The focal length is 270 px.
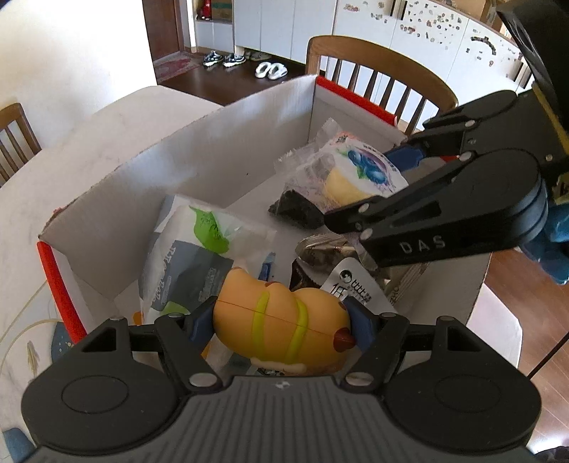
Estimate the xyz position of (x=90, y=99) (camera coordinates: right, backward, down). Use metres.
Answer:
(-0.797, -0.763, -0.563)

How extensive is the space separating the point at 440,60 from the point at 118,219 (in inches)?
68.52

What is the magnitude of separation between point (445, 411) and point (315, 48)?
810 millimetres

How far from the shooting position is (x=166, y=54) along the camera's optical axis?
222.5 cm

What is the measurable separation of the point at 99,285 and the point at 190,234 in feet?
0.349

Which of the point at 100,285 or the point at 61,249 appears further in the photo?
the point at 100,285

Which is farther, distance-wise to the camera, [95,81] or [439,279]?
[95,81]

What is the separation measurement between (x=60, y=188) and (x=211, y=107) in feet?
0.862

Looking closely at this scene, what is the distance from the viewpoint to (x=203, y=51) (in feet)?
7.341

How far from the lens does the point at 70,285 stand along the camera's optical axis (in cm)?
11.6

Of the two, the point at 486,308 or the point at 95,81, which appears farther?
the point at 95,81

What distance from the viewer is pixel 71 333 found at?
0.091m

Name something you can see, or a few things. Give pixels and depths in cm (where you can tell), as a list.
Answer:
- white-green packet [199,256]: 15.7 cm
- cake packet [356,175]
- red-and-white cardboard box [214,141]: 19.4 cm
- dark bag [299,210]: 23.9 cm
- patterned mat [29,341]
- orange squishy toy [280,323]

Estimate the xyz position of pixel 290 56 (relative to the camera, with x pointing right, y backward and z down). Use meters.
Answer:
(0.058, -1.766, -1.439)

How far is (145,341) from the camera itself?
0.081 m

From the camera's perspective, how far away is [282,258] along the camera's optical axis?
23.8 cm

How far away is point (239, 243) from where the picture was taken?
17.0 cm

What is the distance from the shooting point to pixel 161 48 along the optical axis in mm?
2108
